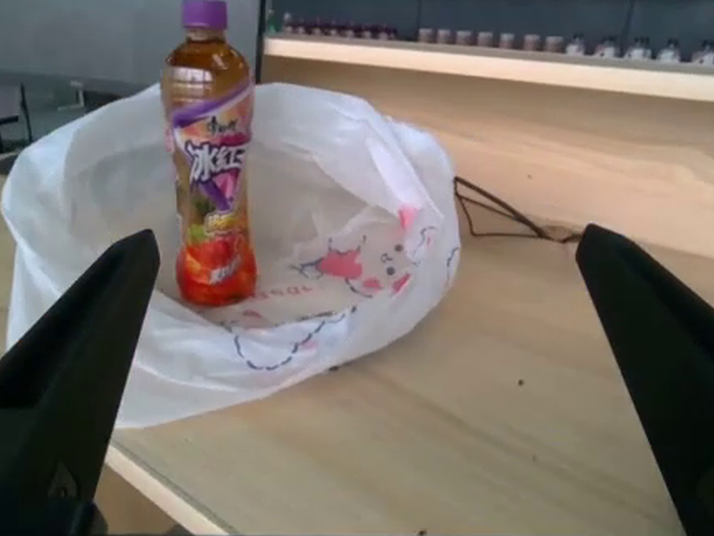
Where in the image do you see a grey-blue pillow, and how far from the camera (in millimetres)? There isn't a grey-blue pillow in this view.
